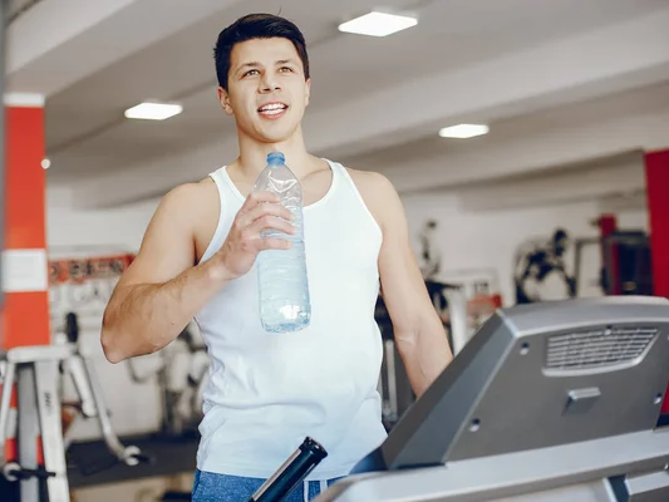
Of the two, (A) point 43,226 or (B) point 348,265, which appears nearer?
(B) point 348,265

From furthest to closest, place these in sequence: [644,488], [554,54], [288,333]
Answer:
[554,54], [288,333], [644,488]

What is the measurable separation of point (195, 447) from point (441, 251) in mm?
4105

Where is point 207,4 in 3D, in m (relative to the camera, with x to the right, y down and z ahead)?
(-0.45, -0.87, 3.17)

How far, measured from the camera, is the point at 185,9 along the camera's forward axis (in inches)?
125

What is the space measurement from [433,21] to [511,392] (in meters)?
3.80

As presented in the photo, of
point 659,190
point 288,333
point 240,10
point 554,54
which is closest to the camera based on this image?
point 288,333

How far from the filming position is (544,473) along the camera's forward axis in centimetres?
72

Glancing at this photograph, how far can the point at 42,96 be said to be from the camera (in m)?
4.41

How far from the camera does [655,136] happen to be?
692 centimetres

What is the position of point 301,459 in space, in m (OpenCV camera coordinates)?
(-0.03, 0.18, 0.78)

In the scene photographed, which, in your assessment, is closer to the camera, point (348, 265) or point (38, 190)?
point (348, 265)

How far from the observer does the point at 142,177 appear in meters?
8.04

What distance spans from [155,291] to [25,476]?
9.59 ft

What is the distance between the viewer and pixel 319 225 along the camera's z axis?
3.97 feet

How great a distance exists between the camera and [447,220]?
1105cm

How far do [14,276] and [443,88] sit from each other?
266cm

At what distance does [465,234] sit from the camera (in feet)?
36.9

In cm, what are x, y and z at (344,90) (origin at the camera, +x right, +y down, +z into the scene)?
(6, -101, 563)

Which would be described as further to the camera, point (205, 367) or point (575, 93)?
point (205, 367)

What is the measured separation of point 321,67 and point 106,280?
195 inches

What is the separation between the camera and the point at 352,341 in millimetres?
1200

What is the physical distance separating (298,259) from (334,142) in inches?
198
